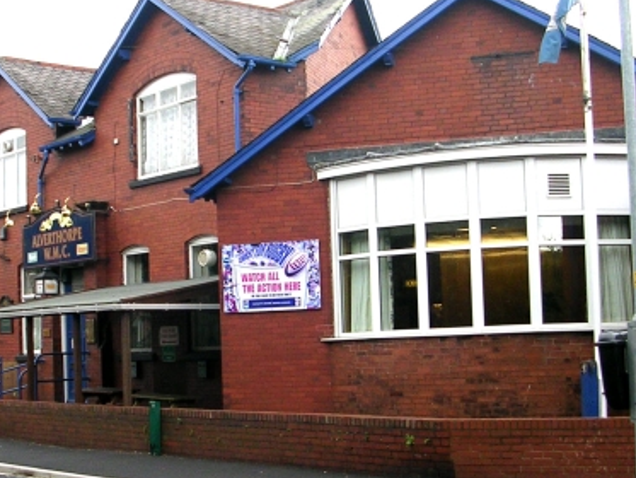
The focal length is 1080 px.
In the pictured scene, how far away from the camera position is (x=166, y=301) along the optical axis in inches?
750

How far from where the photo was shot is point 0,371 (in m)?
25.2

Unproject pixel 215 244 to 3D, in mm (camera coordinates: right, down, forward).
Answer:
(-2033, 118, 21372)

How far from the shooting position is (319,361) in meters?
16.6

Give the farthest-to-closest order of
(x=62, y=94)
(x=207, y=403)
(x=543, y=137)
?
(x=62, y=94) → (x=207, y=403) → (x=543, y=137)

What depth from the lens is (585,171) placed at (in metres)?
15.2

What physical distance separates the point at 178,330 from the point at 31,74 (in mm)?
9797

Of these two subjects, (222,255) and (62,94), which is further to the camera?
(62,94)

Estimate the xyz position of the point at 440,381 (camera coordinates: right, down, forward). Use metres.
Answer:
(1.74, 2.03, 15.44)

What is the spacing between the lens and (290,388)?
659 inches

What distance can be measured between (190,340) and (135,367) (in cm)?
207

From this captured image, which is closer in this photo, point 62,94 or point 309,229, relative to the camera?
point 309,229

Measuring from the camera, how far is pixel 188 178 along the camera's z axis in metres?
21.7

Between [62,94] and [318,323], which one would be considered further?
[62,94]

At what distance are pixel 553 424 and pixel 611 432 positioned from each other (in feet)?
2.15

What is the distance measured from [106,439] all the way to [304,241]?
4.89 meters

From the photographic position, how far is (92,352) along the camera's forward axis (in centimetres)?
2376

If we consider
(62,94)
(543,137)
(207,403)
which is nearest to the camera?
(543,137)

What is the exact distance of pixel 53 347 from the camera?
24860 mm

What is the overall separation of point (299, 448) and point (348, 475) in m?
1.04

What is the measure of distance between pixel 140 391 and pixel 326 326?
6.98 meters

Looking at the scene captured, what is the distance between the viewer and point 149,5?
893 inches

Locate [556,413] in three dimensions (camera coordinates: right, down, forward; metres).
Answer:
(3.27, 2.40, 14.97)
